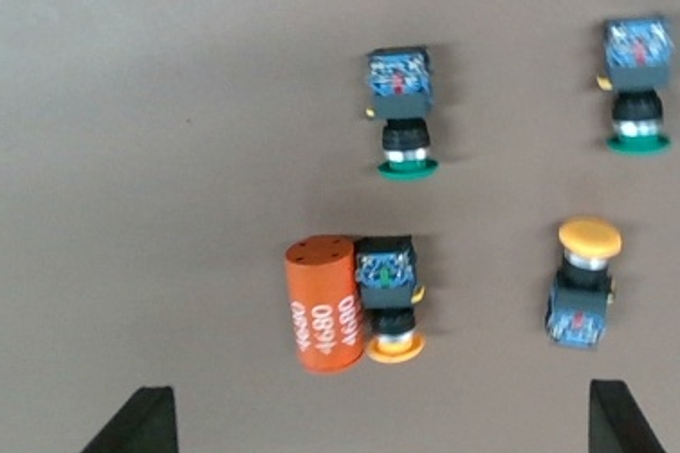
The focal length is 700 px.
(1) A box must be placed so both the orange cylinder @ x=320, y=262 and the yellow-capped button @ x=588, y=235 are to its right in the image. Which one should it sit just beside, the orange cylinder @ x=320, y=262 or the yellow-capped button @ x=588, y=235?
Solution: the orange cylinder
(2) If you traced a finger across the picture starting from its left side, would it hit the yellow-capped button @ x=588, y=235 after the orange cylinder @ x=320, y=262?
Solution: yes
